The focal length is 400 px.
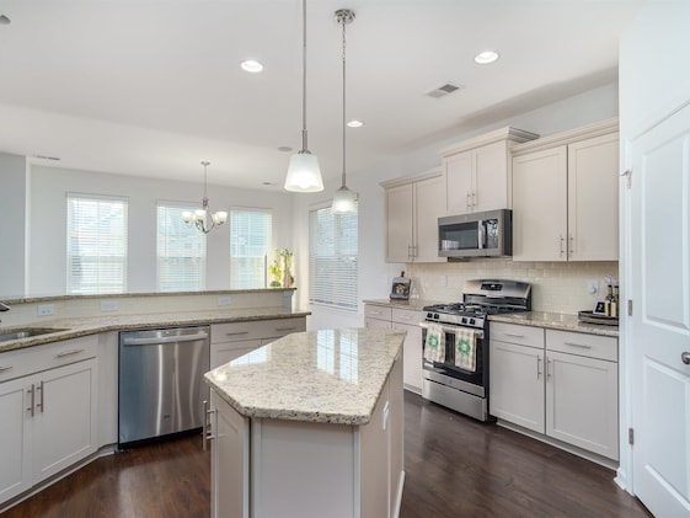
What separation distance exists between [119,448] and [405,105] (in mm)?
3600

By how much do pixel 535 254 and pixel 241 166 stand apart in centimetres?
428

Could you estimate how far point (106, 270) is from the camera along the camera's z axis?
20.9 feet

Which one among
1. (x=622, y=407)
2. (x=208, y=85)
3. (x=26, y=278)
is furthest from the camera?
(x=26, y=278)

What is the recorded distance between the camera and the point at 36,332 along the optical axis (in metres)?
2.81

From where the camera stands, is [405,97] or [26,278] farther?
[26,278]

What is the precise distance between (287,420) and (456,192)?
10.5 ft

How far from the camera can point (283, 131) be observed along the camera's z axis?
430 centimetres

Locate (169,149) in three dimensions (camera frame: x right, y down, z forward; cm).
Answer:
(-219, -137, 505)

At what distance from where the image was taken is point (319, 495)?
1.26 meters

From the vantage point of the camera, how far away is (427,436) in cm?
317

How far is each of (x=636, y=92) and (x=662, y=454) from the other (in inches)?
78.1

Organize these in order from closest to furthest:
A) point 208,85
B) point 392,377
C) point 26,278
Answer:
point 392,377, point 208,85, point 26,278

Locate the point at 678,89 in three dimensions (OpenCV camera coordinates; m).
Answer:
(1.59, -0.81, 1.85)

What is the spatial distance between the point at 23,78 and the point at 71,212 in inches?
141

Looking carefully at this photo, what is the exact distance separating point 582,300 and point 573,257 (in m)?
0.47

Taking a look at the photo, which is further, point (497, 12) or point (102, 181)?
point (102, 181)

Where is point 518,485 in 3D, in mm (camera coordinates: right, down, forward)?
(1069, 1391, 2422)

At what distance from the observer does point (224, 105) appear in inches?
141

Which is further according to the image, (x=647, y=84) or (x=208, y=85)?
(x=208, y=85)

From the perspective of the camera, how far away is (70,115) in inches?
151

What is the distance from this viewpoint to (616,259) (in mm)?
2740

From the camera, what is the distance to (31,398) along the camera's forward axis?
241cm
